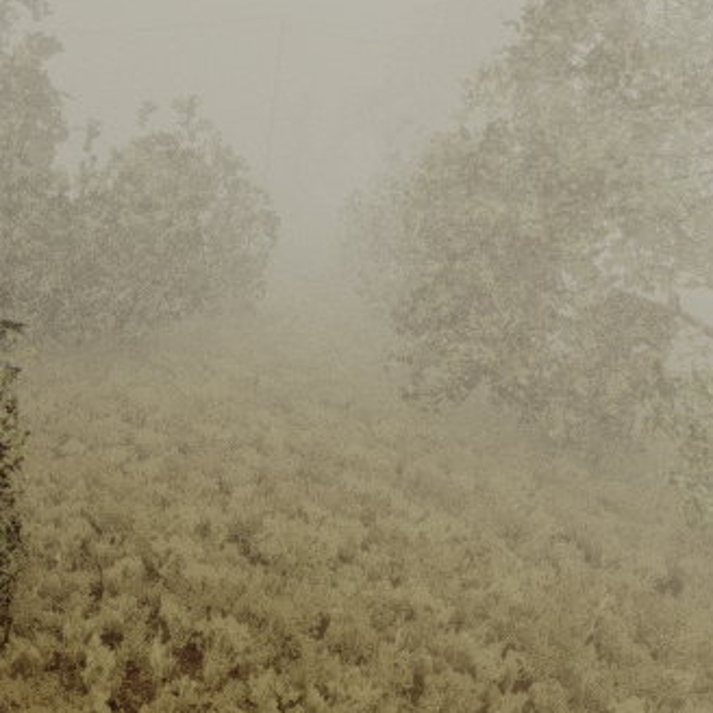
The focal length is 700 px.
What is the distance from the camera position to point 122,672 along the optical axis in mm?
6231

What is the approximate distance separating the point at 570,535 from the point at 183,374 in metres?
7.56

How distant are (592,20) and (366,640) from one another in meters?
9.53

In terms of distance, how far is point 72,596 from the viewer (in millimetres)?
7143

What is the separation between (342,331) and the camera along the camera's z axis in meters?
19.2

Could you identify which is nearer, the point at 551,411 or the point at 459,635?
the point at 459,635

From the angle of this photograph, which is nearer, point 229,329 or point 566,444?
point 566,444

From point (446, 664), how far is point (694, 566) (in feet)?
14.3

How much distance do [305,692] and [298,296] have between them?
18434 mm

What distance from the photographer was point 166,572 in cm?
761

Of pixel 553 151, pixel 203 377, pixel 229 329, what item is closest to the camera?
pixel 553 151

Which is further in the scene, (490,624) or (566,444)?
(566,444)

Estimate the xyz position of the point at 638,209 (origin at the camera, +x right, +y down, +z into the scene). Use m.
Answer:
(4.00, -2.10, 11.55)

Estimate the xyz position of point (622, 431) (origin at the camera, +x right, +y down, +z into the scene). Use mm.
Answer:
(4303, 1324, 12662)

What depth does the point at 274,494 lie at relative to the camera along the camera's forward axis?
32.3ft

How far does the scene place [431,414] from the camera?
14457 millimetres

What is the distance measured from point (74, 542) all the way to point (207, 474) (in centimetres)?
279

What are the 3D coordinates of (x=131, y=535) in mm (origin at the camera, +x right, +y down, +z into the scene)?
(-2781, 2220, 8092)

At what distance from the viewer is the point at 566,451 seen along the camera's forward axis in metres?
13.5

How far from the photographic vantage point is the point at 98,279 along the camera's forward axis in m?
15.4

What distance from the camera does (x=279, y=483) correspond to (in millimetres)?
10134

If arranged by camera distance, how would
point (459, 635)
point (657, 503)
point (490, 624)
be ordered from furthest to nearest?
point (657, 503) → point (490, 624) → point (459, 635)
